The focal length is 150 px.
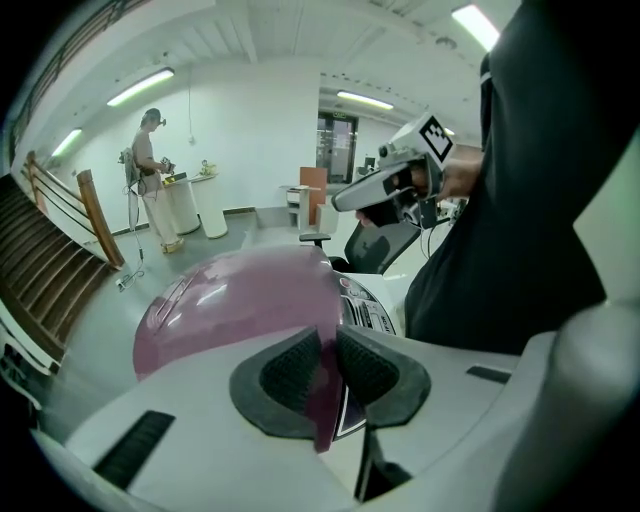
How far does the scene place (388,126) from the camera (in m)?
3.789

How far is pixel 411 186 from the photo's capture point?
0.212 meters

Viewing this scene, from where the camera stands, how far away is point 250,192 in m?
2.246

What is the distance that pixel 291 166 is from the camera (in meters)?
2.186

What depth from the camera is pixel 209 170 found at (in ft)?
4.089

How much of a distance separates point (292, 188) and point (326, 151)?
312.9 centimetres

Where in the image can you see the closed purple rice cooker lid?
(239,299)

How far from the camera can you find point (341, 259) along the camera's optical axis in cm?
121.1

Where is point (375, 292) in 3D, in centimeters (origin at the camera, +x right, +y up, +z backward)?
(18.5, -13.6, -50.7)

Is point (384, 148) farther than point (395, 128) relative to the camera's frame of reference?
No

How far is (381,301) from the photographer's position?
47.4 centimetres

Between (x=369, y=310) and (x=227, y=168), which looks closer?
(x=369, y=310)

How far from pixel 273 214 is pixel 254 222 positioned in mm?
378

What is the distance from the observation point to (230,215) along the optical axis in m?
2.239

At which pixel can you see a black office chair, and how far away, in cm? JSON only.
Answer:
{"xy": [374, 244], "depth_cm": 97.9}

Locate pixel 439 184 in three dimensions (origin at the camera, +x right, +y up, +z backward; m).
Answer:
(0.181, 0.109, -0.188)

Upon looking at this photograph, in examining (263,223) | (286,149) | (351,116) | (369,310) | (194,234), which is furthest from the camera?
(351,116)

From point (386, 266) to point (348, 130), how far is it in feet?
16.325

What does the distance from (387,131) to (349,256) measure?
5.195m
